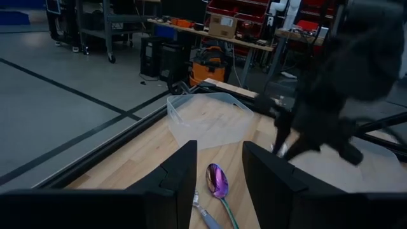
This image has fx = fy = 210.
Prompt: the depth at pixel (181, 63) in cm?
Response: 290 cm

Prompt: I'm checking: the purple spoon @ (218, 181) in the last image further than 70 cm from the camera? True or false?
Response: false

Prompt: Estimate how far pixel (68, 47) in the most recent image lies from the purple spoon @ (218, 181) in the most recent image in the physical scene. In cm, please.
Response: 420 cm

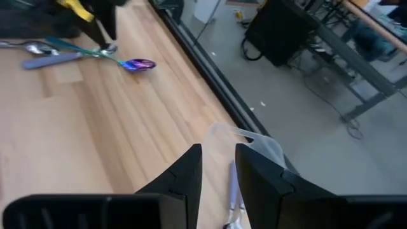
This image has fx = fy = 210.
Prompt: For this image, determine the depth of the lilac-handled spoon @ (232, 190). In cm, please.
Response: 37 cm

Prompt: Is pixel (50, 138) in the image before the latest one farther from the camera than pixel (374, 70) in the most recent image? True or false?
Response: false

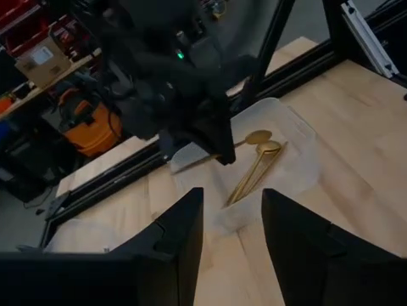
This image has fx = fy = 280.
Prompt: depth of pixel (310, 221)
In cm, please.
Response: 7 cm

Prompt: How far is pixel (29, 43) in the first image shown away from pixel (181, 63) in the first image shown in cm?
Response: 265 cm

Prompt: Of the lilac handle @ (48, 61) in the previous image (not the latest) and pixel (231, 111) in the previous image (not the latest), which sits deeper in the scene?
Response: pixel (231, 111) in the previous image (not the latest)

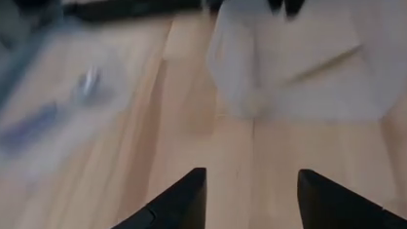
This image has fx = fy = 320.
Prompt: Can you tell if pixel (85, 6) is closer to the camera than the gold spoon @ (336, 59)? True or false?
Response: false

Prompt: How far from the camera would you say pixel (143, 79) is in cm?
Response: 45 cm

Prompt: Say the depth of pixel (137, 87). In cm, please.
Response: 44 cm

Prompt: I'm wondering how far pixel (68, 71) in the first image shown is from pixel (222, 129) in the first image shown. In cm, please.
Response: 292 cm

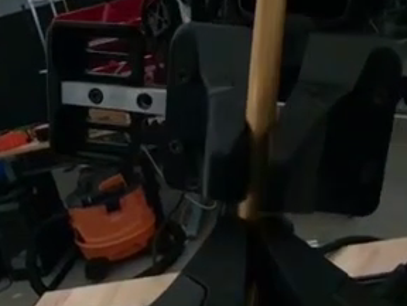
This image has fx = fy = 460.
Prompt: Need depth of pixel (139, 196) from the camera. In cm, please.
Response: 259 cm

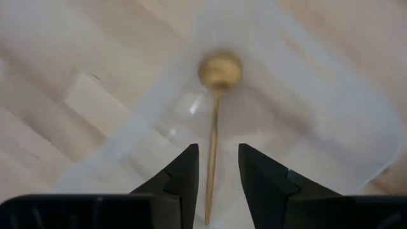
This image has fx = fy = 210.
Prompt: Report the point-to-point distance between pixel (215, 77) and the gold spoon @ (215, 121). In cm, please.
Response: 4 cm

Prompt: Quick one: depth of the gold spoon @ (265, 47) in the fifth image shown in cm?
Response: 10 cm

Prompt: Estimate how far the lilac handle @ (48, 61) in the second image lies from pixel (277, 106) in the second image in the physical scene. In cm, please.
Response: 199 cm

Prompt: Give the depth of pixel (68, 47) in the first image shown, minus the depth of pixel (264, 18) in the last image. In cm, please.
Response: 336 cm

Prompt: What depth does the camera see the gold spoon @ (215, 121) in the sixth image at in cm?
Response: 20 cm

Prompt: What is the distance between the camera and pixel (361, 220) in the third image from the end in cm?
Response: 6 cm

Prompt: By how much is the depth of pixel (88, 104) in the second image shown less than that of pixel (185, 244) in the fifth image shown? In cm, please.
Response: 222 cm

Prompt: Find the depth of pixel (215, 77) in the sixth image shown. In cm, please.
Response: 18 cm

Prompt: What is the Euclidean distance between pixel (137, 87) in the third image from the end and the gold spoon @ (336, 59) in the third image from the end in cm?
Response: 27 cm

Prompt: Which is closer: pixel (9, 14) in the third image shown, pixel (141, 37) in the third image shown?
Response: pixel (141, 37) in the third image shown

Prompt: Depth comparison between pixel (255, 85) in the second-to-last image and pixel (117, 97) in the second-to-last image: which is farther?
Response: pixel (117, 97) in the second-to-last image

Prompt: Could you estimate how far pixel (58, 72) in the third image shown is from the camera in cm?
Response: 232 cm

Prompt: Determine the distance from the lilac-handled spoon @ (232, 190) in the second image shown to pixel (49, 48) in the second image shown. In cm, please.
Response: 43 cm

